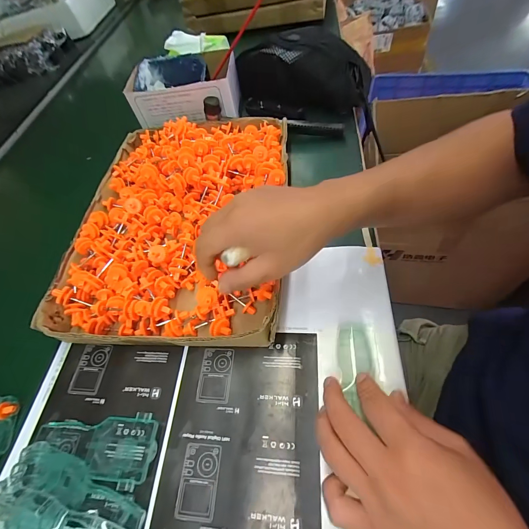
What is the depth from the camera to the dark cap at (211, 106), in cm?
48.2
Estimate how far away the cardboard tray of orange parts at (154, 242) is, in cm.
39.3
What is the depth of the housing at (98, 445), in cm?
27.7
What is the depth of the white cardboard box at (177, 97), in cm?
52.1
